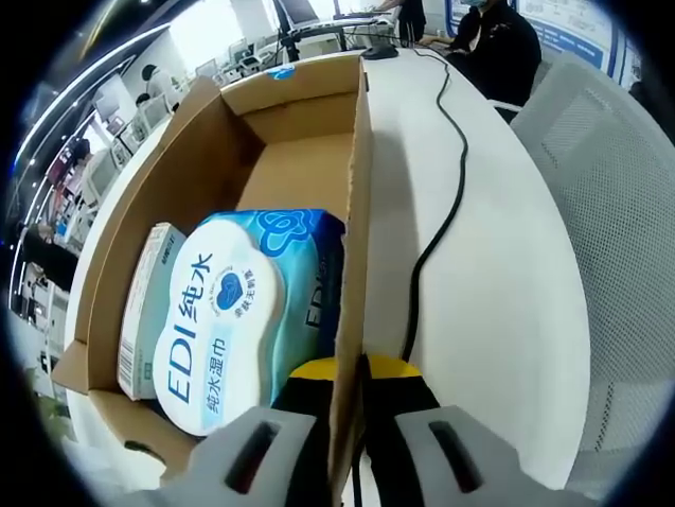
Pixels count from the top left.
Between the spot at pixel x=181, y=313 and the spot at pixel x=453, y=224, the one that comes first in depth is the spot at pixel x=181, y=313.
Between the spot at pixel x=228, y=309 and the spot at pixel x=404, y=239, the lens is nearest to the spot at pixel x=228, y=309.
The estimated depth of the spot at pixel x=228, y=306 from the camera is 8.3 cm.
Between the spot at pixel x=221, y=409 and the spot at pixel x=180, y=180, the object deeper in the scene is the spot at pixel x=180, y=180.
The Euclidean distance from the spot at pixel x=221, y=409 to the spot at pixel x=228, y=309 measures 4.3 cm.
